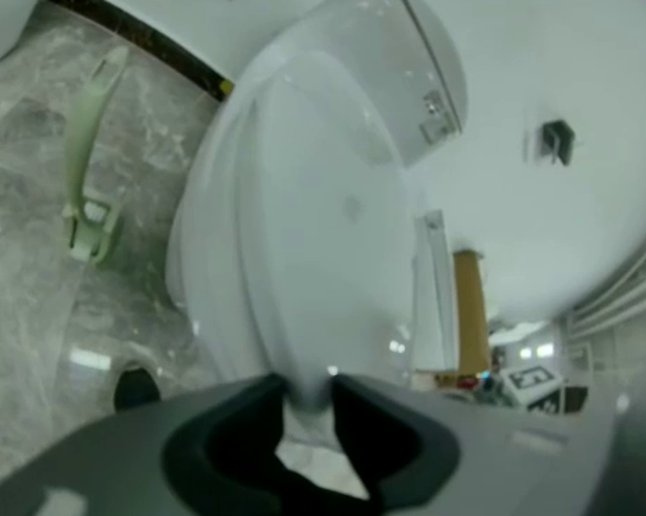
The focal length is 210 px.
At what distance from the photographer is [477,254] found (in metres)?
1.296

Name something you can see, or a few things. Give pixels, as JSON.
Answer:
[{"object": "white toilet lid", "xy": [306, 222]}]

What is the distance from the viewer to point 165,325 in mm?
388

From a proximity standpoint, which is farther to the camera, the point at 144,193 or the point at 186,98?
the point at 186,98

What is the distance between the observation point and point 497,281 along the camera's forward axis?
1.675 m

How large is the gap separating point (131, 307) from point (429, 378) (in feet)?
9.686

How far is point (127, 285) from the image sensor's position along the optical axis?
0.340 meters

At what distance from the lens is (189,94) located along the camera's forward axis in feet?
1.728

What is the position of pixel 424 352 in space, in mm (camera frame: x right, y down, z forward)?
(384, 344, 703)

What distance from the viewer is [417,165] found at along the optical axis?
83.1 centimetres

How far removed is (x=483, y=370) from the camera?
3.182ft

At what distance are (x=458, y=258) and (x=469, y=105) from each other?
1.012 m

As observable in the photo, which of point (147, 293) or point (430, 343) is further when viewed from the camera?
point (430, 343)

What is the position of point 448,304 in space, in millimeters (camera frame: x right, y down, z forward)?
(445, 158, 679)

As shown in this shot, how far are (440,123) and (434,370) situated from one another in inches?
31.58

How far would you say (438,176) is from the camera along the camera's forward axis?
86.1cm

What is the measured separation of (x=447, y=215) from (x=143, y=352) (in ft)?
4.501

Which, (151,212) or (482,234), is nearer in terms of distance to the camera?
(151,212)
